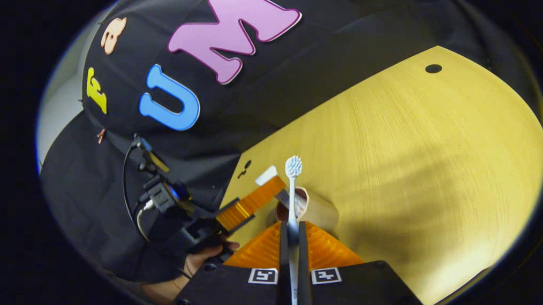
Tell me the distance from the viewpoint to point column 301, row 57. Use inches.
17 inches
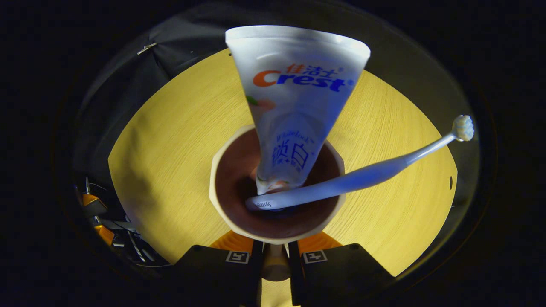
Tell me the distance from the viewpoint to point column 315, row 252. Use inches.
2 inches
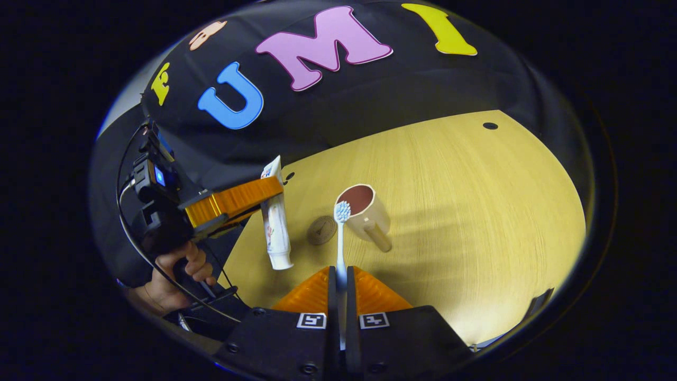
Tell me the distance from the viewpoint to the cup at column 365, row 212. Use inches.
10 inches
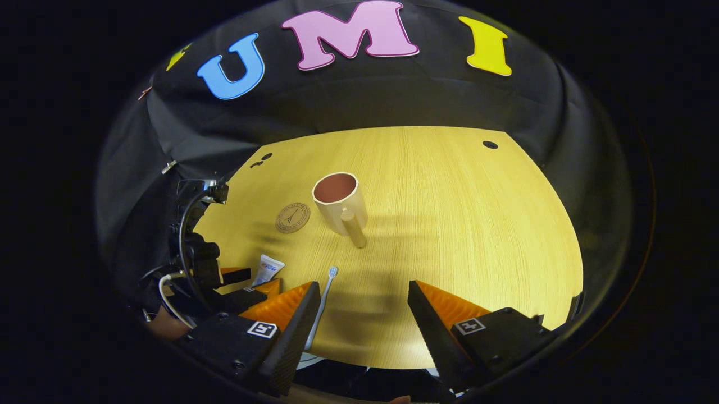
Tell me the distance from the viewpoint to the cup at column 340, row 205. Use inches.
10 inches
